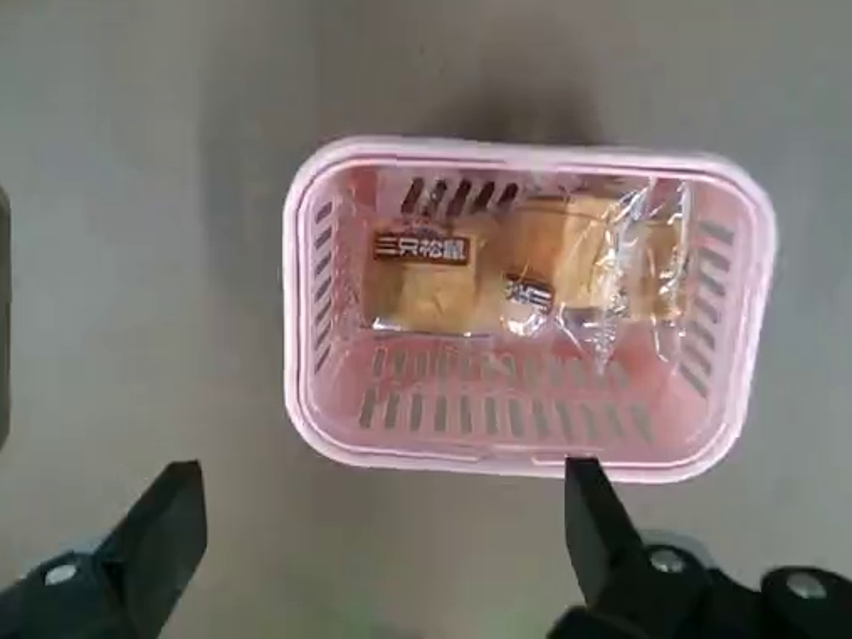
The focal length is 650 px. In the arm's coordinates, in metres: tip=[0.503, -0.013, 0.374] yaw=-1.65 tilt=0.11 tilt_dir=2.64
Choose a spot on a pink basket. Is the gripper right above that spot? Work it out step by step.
Pink basket: at (377, 399)
Where the gripper would land: (432, 231)
Offset right in the picture ≈ -0.040 m
Offset up in the picture ≈ -0.120 m
Picture right, in the arm's axes = (cos(yaw), sin(yaw)) = (cos(-1.65), sin(-1.65)) = (-0.079, -0.997)
Picture up, in the arm's axes = (-sin(yaw), cos(yaw)) = (0.997, -0.079)
Move = offset right × picture right + offset up × picture up = -0.040 × (-0.079, -0.997) + (-0.120) × (0.997, -0.079) = (-0.116, 0.049) m
New position = tip + move = (0.503, -0.013) + (-0.116, 0.049) = (0.387, 0.036) m
Length of the move = √((-0.116)² + 0.049²) = 0.126 m
Lined up (within 0.02 m)? 0.126 ≥ 0.02, so no
